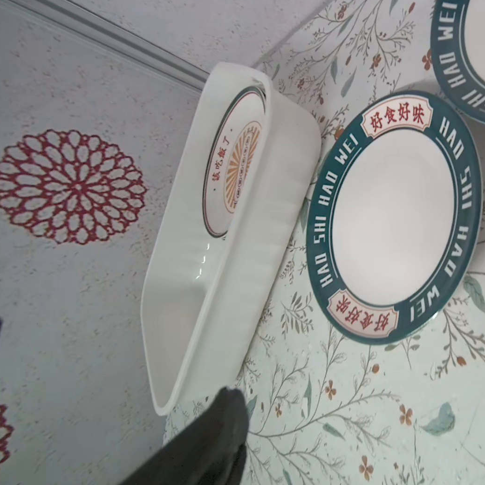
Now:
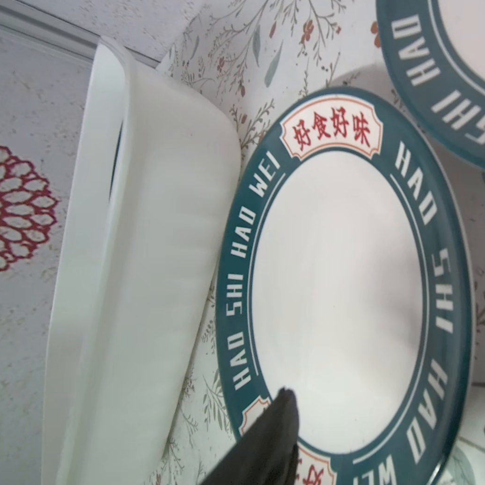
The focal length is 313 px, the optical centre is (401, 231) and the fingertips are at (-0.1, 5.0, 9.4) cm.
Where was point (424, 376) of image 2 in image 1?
[455, 236]
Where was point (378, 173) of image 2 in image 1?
[427, 138]
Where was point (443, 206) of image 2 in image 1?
[467, 145]
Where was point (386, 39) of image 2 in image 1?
[436, 64]
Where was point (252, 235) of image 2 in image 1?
[334, 190]
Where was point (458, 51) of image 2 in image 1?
[475, 70]
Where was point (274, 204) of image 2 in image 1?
[352, 168]
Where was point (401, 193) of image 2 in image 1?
[442, 146]
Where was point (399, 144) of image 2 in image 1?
[442, 118]
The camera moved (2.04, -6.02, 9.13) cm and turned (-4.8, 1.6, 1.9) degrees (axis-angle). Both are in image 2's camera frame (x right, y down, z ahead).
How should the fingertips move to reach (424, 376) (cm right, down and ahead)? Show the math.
Match in image 1: (455, 236)
Lens distortion: small
Corrected for the turn = (455, 236) rotated by (4.8, -1.6, -1.9) degrees = (446, 208)
Shift in y = 208 − 376 = -168 px
Pixels from centre = 208 − 231 = -23 px
Depth = (focal length × move down − pixels from centre × move ahead) / shift = (313 × (-6.02) − (-23) × 9.13) / (-168) = (-1884.26 − (-209.99)) / (-168) = -1674.27 / (-168) = 10.0 cm
Right of the camera ≈ 0.7 cm
Down from the camera ≈ 4.3 cm
From the fingertips = (right, down, depth) − fingertips = (0.7, 4.3, 10.0) − (-0.1, 5.0, 9.4) = (0.8, -0.7, 0.6) cm
If I closed now, would that point be between the fingertips? maybe
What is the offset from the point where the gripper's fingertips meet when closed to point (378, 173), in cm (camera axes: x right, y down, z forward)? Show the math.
Match in image 1: (427, 138)
Lens distortion: small, but non-square pixels can throw off triangulation
Estimated depth ≈ 13.2 cm
Right of the camera = (x − centre x) × depth / focal length = (378 − 401) × 13.2 / 313 = -1.0 cm
Down from the camera = (y − centre y) × depth / focal length = (173 − 231) × 13.2 / 313 = -2.4 cm
From the fingertips = (right, down, depth) − fingertips = (-1.0, -2.4, 13.2) − (-0.1, 5.0, 9.4) = (-0.9, -7.4, 3.8) cm
If I closed now, would that point be between the fingertips? no
